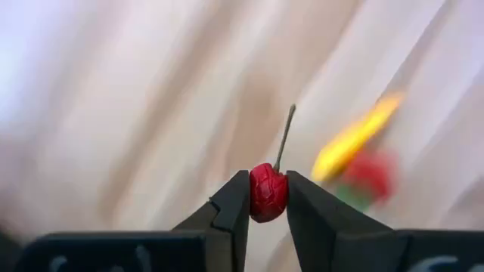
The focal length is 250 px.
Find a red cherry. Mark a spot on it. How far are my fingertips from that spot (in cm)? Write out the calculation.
Where the fingertips would meet: at (266, 181), depth ≈ 11.0 cm
Red cherry: at (269, 191), depth ≈ 9.3 cm
Ahead = object depth − fingertip depth = 9.3 − 11.0 = -1.7 cm
Right of the fingertips ≈ 0.0 cm
Down from the fingertips ≈ 0.1 cm
Total distance = √(ahead² + right² + down²) = √((-1.7)² + 0.0² + 0.1²) = 1.7 cm
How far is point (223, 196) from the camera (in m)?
0.08
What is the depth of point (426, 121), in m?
0.16
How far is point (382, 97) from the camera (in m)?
0.16
